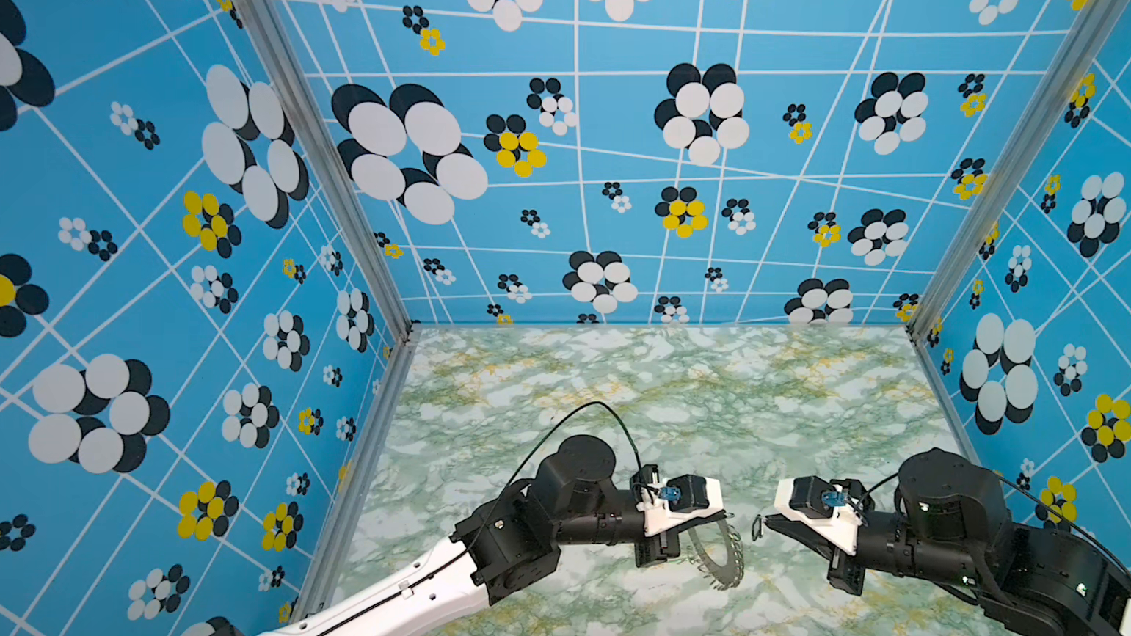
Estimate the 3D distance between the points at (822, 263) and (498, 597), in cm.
93.2
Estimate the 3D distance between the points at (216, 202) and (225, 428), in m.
0.301
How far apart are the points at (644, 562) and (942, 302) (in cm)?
95.4
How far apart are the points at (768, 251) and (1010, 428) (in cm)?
55.8
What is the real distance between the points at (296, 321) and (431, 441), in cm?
31.2
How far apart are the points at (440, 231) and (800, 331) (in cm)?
79.8
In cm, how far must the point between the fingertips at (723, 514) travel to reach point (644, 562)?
10.9
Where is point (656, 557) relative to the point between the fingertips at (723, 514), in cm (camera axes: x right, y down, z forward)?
-8.1, 2.5, -7.3
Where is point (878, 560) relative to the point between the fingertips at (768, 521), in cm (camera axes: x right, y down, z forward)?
7.7, 0.9, -10.2
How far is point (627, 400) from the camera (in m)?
1.102
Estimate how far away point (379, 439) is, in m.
1.066
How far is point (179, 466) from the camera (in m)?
0.662
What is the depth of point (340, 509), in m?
1.000
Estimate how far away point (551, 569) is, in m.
0.529
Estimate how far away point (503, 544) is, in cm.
50.3
